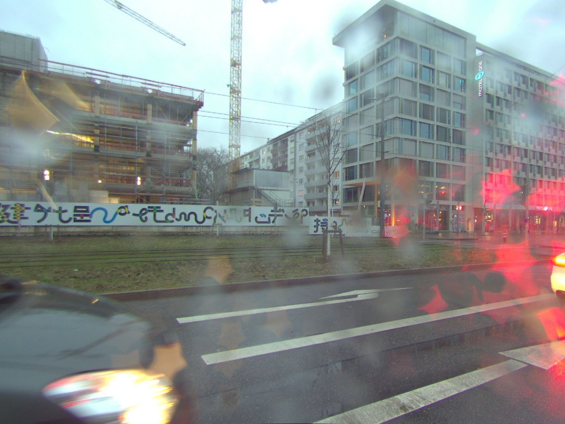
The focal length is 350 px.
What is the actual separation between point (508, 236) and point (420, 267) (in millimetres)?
18553

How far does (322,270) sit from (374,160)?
2094 inches

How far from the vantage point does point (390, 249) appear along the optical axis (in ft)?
51.4

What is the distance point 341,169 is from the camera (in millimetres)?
73923

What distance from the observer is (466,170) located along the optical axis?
2457 inches

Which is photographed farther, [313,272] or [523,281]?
[313,272]

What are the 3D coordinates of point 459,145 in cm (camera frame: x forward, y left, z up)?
(6200, -3253, 1165)

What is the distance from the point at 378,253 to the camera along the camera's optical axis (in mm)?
13690

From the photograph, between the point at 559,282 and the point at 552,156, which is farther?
the point at 552,156

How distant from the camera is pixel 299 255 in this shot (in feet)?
42.5

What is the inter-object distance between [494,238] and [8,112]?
134 ft

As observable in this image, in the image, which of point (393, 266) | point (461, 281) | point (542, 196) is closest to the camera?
point (461, 281)

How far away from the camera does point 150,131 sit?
42214 mm

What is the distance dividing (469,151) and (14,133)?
220 feet

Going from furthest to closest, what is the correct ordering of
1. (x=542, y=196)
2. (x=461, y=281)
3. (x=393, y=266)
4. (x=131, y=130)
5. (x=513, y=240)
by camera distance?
(x=542, y=196) → (x=131, y=130) → (x=513, y=240) → (x=393, y=266) → (x=461, y=281)

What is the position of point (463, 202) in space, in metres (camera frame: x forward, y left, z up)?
(61.76, -33.07, 1.70)

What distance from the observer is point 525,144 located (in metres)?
67.6

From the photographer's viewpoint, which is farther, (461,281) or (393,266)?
(393,266)

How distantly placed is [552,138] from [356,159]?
46.9 metres

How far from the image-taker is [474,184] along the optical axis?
62012 mm

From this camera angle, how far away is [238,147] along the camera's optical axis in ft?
219

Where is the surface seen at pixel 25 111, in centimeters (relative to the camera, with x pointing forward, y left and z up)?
(3754, 2644, 991)

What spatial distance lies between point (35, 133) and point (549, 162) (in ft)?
296
